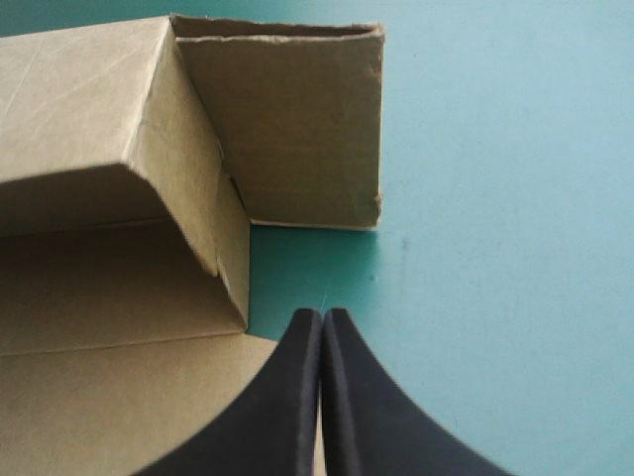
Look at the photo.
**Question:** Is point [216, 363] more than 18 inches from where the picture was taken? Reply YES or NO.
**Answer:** NO

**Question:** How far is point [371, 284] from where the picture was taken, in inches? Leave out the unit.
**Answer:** 13.8

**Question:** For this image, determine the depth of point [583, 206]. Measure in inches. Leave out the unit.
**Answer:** 14.7

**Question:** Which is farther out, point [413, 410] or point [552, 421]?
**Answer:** point [552, 421]

